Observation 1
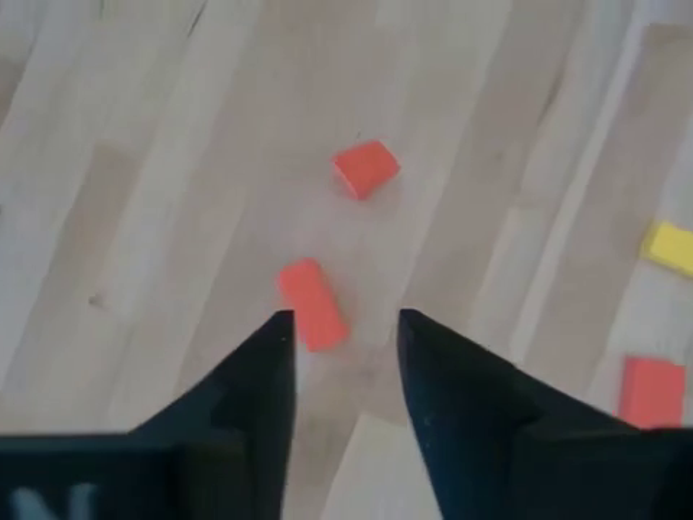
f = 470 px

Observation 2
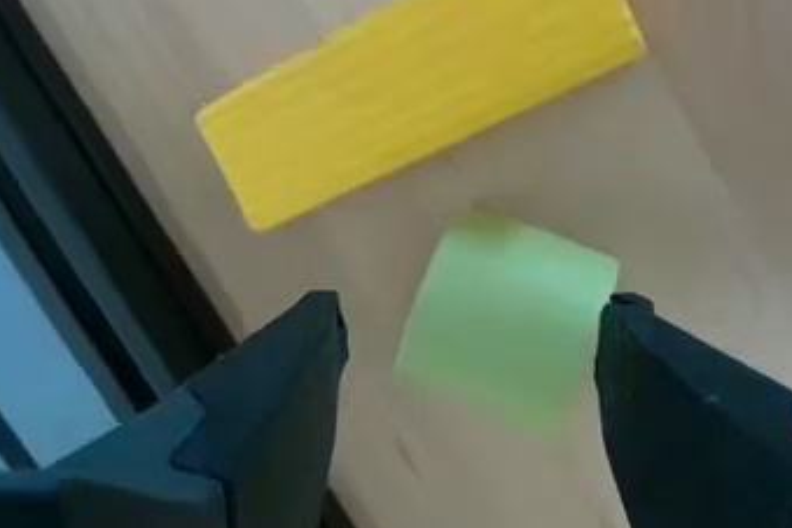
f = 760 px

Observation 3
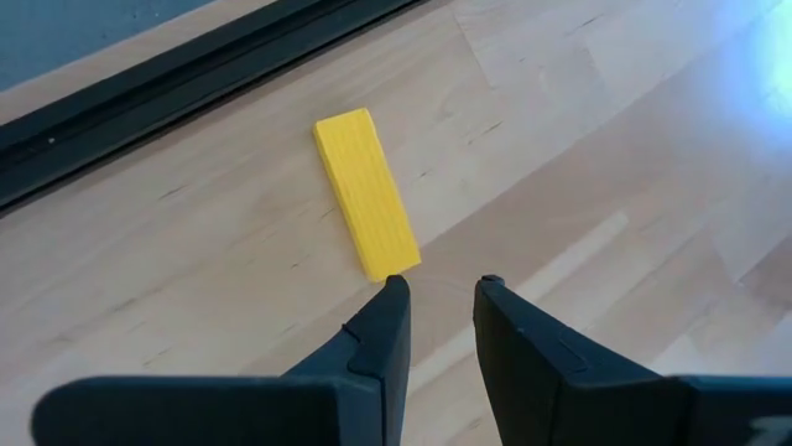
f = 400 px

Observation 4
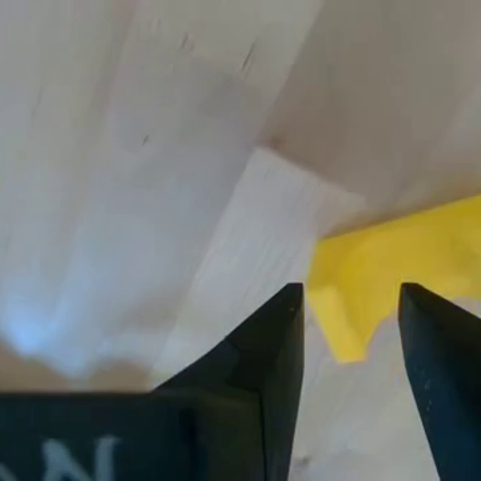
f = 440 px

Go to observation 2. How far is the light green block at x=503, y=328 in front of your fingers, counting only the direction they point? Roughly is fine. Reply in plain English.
2 cm from the fingertips.
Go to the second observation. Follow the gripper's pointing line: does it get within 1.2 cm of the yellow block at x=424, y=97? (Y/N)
N
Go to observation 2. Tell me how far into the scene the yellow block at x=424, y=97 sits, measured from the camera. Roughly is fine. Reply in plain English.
Depth: 12 cm.
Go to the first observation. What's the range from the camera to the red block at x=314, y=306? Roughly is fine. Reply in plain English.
33 cm.
